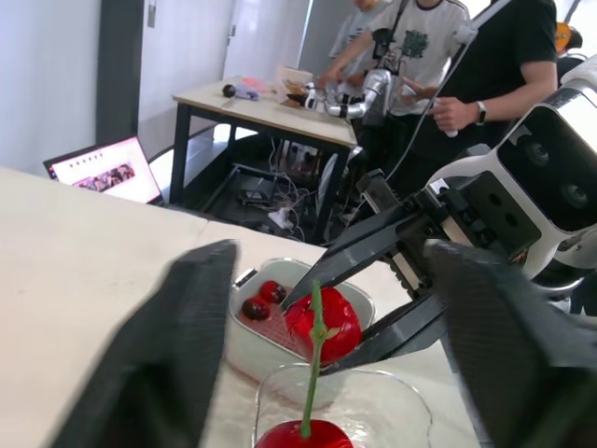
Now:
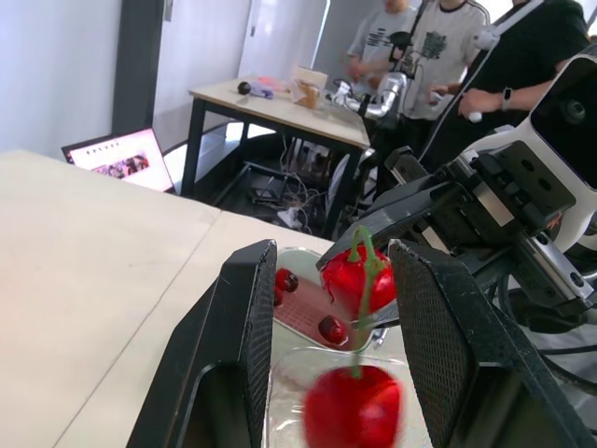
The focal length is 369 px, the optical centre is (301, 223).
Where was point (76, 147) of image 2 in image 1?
[58, 160]
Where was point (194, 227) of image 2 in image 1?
[180, 239]
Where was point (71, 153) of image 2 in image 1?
[53, 167]
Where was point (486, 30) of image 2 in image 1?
[464, 24]
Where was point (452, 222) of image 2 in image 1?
[422, 253]
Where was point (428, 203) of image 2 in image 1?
[393, 239]
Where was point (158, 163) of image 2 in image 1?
[144, 172]
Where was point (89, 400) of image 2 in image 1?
hidden
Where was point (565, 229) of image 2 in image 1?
[532, 259]
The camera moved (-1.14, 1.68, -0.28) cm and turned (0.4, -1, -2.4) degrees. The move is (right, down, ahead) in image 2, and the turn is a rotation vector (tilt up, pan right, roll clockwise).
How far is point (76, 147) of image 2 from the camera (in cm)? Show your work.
Same point in image 1: (58, 160)
Lens distortion: small
Corrected for the turn = (58, 160) rotated by (-0.4, 1, 2.4) degrees = (70, 153)
Disparity in x = 70 - 76 = -6 px, too small to triangulate
Depth ≈ 82.9 cm
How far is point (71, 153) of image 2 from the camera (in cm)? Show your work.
Same point in image 1: (53, 167)
Lens distortion: small
Corrected for the turn = (53, 167) rotated by (-0.4, 1, 2.4) degrees = (65, 160)
Disparity in y = 160 - 153 = 7 px, too small to triangulate
Depth ≈ 81.4 cm
